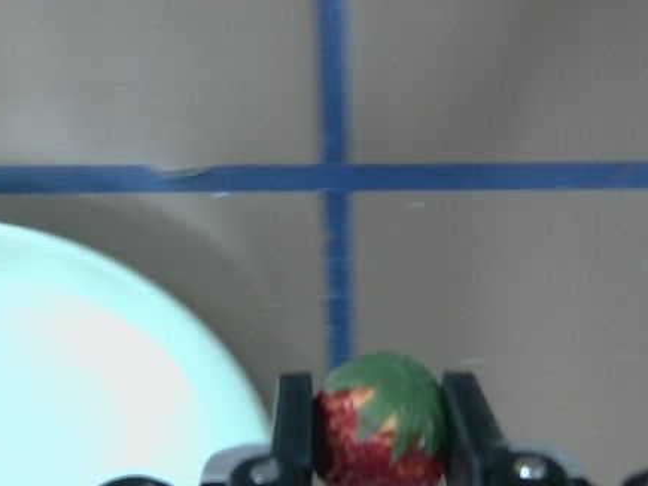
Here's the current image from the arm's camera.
### Say whether point (303, 93) is located less than 33 centimetres from the camera that shot this.
yes

### Estimate depth: point (321, 346). Measure in cm.
Estimated at 27.2 centimetres.

### Straight-line distance, point (321, 346) to point (396, 225) in cm?
The distance is about 5.7 centimetres.

### what is distance of point (100, 254) to the camera
Measure in cm.
Its depth is about 25.6 centimetres.

### How far away from the viewer does point (396, 225) sit in cm?
That's 25.5 centimetres.

### Camera-to-point (396, 6) range in cm?
It's 22.8 centimetres away.

### please estimate depth for point (469, 14)
Measure in cm.
The depth is 23.0 centimetres.

